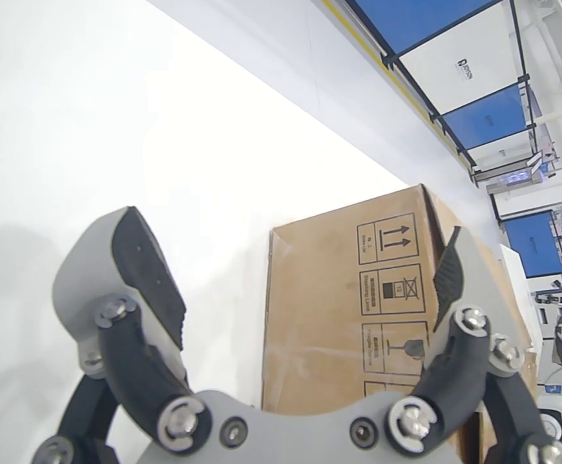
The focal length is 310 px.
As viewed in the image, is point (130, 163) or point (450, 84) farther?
point (450, 84)

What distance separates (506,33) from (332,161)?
132.45 inches

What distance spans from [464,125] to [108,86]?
494.2cm

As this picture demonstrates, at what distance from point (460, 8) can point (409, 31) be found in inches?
16.95

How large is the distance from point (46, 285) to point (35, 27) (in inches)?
6.76

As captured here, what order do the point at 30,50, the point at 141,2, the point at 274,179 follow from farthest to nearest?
the point at 274,179
the point at 141,2
the point at 30,50

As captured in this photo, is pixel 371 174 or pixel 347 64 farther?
pixel 347 64

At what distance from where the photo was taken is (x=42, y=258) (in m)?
0.185

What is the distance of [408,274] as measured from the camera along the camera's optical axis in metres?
0.218

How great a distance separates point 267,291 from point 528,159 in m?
6.738

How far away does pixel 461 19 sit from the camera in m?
2.410

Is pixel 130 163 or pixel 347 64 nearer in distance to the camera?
pixel 130 163

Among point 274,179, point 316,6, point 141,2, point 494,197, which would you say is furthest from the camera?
point 494,197

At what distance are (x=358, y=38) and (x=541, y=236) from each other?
6544mm

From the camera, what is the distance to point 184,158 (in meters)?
0.270

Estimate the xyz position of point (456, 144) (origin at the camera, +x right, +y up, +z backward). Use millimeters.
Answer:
(2822, 1406, -4704)

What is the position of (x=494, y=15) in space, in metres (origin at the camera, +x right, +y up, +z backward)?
(1.838, 1.874, -2.359)

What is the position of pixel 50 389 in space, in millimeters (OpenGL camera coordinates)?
(-129, -88, -176)

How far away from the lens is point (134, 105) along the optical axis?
24.4 centimetres

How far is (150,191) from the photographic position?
24.2 centimetres

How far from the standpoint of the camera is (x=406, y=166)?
274.8 centimetres

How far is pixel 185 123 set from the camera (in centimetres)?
27.7

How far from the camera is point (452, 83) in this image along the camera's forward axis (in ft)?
10.569
